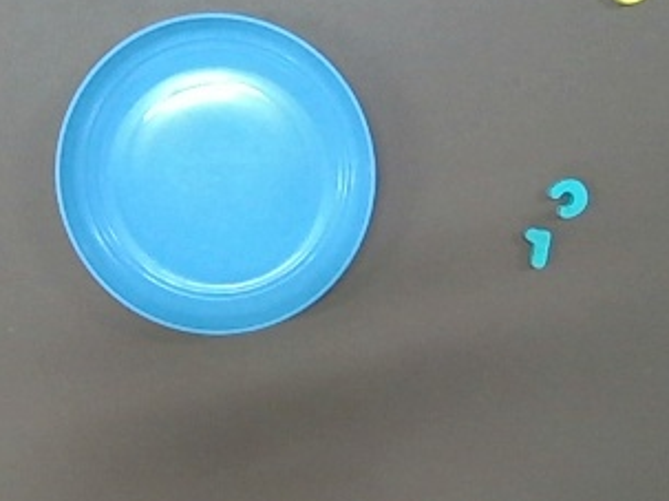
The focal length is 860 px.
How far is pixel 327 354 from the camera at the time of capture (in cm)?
57.6

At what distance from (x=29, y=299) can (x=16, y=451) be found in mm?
110

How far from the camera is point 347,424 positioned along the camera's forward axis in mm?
586

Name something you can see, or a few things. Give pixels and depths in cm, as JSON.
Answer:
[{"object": "blue plate", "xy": [219, 173], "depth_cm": 54.5}]

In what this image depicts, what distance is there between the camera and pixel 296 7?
0.538 m

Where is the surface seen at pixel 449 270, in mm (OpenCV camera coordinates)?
(74, 14, 573)

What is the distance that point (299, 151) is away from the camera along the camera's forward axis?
0.547 metres

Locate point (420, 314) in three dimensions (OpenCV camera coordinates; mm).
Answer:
(56, 43, 577)

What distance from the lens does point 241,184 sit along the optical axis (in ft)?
1.797

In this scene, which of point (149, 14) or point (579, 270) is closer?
point (149, 14)

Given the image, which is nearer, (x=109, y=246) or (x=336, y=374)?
(x=109, y=246)

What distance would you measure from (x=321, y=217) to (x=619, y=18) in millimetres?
221

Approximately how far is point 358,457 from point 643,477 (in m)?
0.200

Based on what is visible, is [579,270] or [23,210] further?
[579,270]

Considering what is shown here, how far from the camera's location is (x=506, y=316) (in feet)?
1.909

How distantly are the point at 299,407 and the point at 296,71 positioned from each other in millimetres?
222

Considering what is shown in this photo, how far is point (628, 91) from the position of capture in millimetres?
563

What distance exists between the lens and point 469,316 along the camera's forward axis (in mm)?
580
